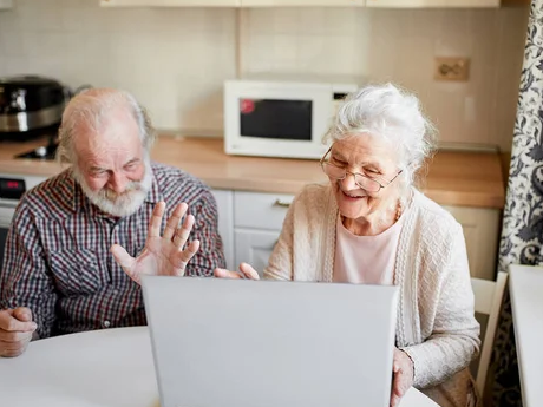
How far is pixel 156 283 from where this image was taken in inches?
40.0

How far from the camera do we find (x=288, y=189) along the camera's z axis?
2334 mm

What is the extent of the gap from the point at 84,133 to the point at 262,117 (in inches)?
38.5

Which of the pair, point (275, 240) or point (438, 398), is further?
point (275, 240)

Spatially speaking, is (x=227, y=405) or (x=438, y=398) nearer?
(x=227, y=405)

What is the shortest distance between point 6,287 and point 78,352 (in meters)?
0.43

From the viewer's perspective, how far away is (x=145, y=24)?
2.91m

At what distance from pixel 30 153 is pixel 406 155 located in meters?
1.72

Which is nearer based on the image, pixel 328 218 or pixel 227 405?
pixel 227 405

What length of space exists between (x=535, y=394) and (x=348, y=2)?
153cm

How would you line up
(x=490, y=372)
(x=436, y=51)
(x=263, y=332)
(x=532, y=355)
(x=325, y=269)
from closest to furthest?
(x=263, y=332) < (x=532, y=355) < (x=325, y=269) < (x=490, y=372) < (x=436, y=51)

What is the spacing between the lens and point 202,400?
1.10 meters

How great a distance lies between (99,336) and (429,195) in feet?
3.83

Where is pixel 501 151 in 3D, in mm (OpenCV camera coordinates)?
(901, -204, 2664)

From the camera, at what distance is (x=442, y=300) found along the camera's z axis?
150cm

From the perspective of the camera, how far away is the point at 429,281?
151 cm

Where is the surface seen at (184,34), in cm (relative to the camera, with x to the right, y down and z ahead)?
(-36, -71, 288)

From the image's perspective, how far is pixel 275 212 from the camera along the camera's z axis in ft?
7.83

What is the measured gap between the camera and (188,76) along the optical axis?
293 cm

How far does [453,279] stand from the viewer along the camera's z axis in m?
1.50

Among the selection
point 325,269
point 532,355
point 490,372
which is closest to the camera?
point 532,355

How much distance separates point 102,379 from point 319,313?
0.56 m

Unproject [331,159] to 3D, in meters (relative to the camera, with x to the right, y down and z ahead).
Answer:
(0.13, -0.10, 1.52)
